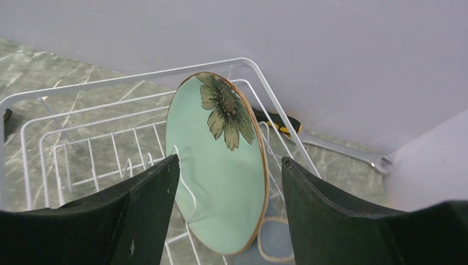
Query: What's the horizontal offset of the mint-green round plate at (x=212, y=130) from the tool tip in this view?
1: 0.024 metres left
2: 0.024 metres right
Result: 1: 0.024 metres left
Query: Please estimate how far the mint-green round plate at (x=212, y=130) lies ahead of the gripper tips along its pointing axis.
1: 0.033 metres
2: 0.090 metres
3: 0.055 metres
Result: 2: 0.090 metres
